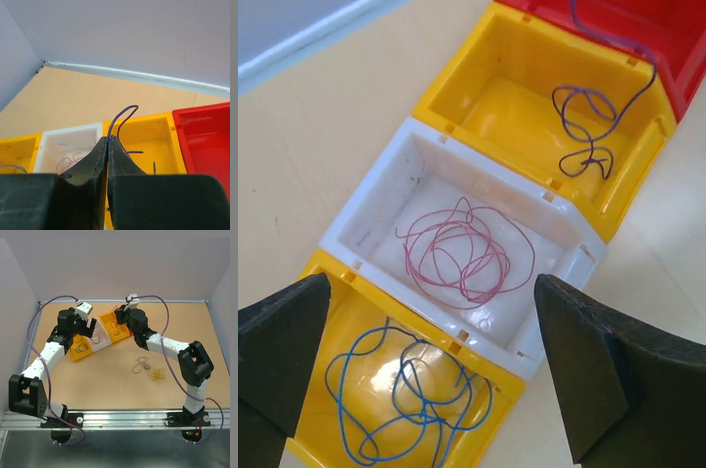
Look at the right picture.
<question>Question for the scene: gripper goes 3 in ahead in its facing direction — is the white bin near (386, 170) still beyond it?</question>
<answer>yep</answer>
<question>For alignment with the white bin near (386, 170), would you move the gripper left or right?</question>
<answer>left</answer>
